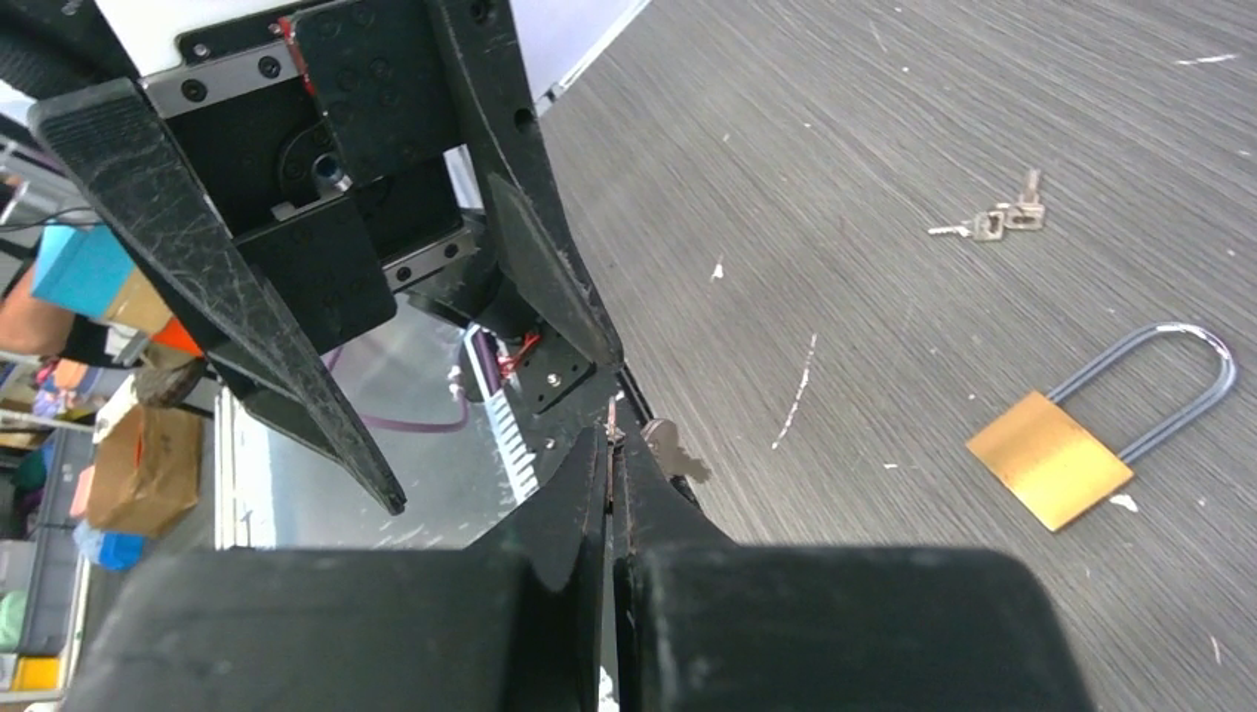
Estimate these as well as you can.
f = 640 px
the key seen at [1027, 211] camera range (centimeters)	36.3
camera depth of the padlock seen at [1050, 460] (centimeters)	30.6
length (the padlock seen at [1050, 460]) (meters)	0.115
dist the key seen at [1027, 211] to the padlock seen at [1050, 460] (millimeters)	148
